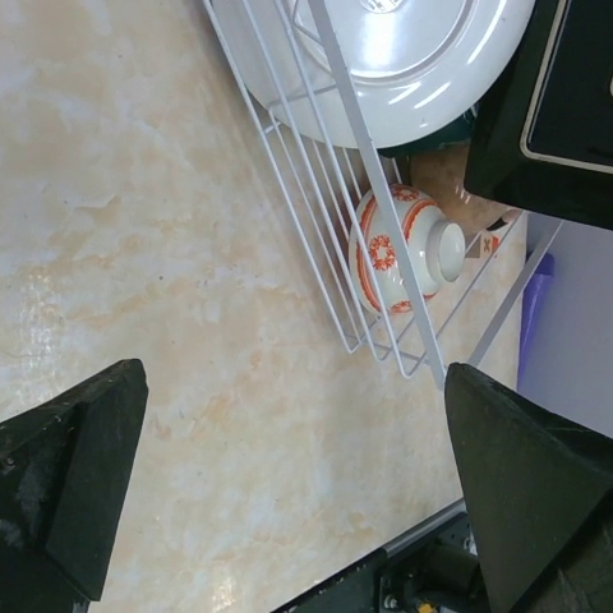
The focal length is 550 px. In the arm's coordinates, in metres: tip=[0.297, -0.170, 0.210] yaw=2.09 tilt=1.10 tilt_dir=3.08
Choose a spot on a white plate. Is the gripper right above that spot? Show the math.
White plate: at (405, 64)
Going straight down, the gripper lands at: (13, 335)
Error right in the image ≈ 0.184 m
Error up in the image ≈ 0.160 m
Image right, in the arm's axes = (cos(yaw), sin(yaw)) = (cos(2.09), sin(2.09)) = (-0.496, 0.868)
Image up, in the arm's axes = (-sin(yaw), cos(yaw)) = (-0.868, -0.496)
Move = error right · image right + error up · image up = 0.184 · (-0.496, 0.868) + 0.160 · (-0.868, -0.496) = (-0.230, 0.080) m
Target = tip + move = (0.297, -0.170) + (-0.230, 0.080) = (0.067, -0.090) m
Distance to move = √((-0.230)² + 0.080²) = 0.244 m
Lined up (within 0.02 m)? 0.244 ≥ 0.02, so no
